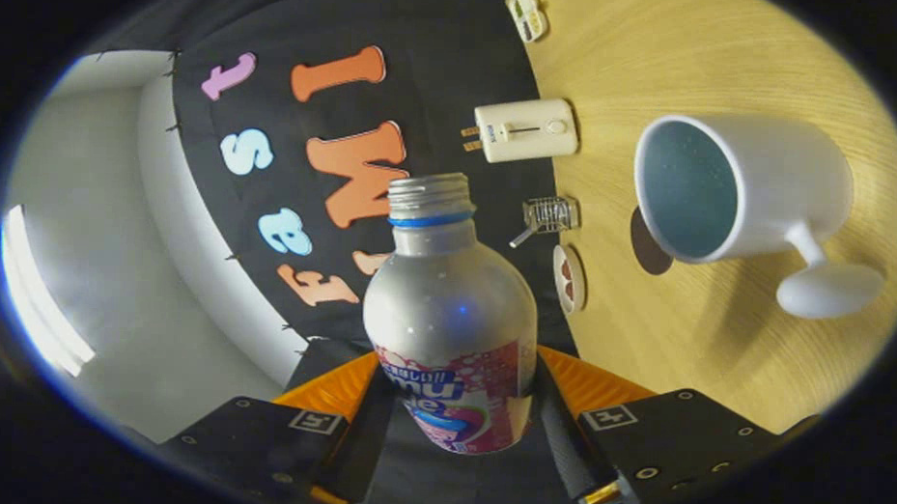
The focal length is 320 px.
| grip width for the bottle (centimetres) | 6.1 |
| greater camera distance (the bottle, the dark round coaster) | dark round coaster |
